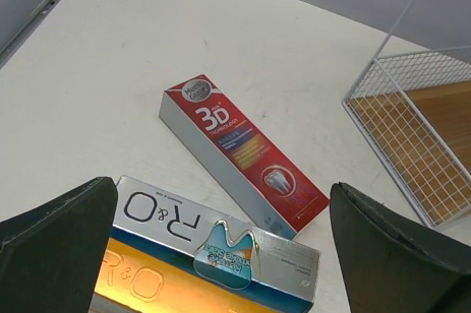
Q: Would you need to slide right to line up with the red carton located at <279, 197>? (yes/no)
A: Yes.
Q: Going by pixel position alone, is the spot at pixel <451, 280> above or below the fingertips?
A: Below.
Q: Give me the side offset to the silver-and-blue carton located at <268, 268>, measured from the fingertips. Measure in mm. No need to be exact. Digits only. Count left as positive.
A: -31
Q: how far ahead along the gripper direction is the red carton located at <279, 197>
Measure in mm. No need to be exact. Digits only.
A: 114
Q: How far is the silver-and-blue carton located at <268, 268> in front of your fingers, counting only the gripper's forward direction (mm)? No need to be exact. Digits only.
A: 46
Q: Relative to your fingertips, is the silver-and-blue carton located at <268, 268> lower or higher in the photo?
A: Lower.
